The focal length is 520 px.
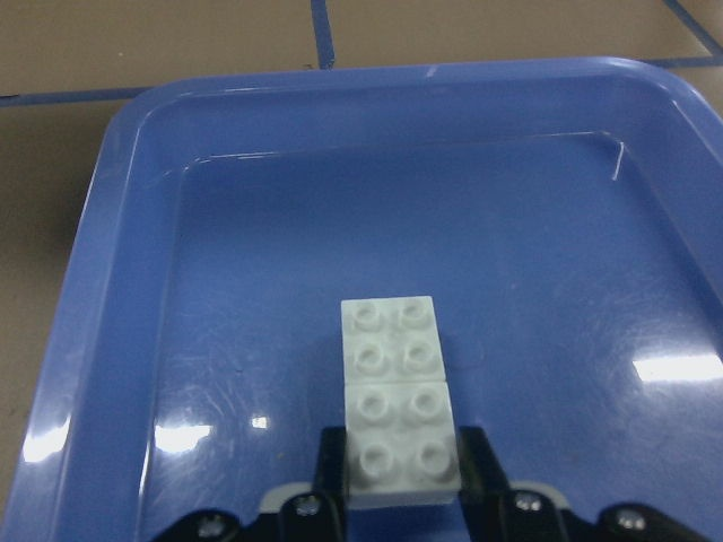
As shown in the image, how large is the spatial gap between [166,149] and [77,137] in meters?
0.063

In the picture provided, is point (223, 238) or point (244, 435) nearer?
point (244, 435)

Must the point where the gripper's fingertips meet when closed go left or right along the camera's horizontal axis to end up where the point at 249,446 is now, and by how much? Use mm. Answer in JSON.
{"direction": "left", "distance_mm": 50}

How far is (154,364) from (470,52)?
25.3 cm

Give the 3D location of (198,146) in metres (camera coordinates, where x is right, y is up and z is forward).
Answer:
(-0.081, 0.058, 0.248)

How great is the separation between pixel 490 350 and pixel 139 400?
124 millimetres

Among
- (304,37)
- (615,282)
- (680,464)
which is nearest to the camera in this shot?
(680,464)

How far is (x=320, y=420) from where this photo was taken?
0.176 m

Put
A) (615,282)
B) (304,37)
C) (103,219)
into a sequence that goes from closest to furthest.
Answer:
(103,219)
(615,282)
(304,37)

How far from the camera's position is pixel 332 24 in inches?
13.24

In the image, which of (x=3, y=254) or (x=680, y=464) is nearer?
(x=680, y=464)

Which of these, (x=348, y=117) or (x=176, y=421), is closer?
(x=176, y=421)

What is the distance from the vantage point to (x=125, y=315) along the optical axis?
183 millimetres

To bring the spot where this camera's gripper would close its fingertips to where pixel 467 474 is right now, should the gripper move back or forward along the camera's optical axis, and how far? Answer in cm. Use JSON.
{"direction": "back", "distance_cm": 2.2}

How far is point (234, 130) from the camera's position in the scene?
0.809 ft

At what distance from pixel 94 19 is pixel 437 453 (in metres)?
0.345

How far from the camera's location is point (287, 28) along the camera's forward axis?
0.331m

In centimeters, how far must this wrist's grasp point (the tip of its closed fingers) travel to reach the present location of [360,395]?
2.4

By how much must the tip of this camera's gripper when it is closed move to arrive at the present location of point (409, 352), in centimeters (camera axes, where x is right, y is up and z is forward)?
(0.2, 3.3, 0.8)

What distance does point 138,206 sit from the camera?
8.24 inches

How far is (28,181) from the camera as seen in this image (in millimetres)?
245

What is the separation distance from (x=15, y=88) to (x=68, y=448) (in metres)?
0.238

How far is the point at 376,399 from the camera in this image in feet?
0.523

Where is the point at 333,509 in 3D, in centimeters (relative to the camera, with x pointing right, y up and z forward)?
(-0.7, -5.2, 11.1)

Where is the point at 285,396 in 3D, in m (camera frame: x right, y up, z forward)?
(-0.029, -0.045, 0.181)

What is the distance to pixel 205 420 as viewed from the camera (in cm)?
17.5

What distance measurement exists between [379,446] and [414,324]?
0.141 ft
